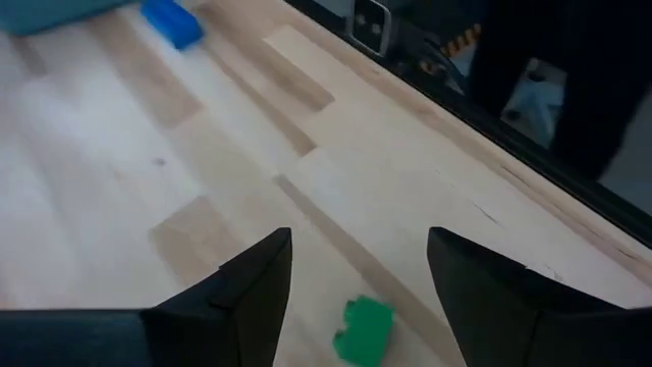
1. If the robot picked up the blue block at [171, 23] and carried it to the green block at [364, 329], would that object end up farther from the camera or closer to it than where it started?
Closer
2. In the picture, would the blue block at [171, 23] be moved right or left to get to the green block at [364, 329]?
Right
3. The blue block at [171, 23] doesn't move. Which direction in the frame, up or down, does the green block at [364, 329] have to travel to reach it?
Up
